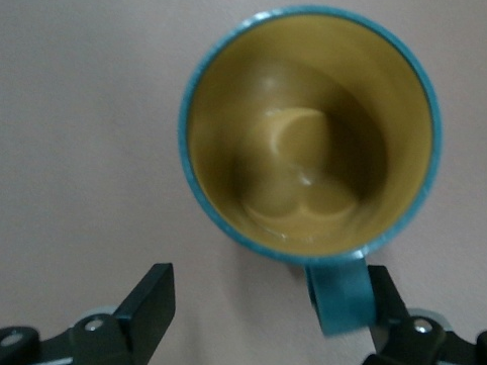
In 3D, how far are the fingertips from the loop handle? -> 1.8 inches
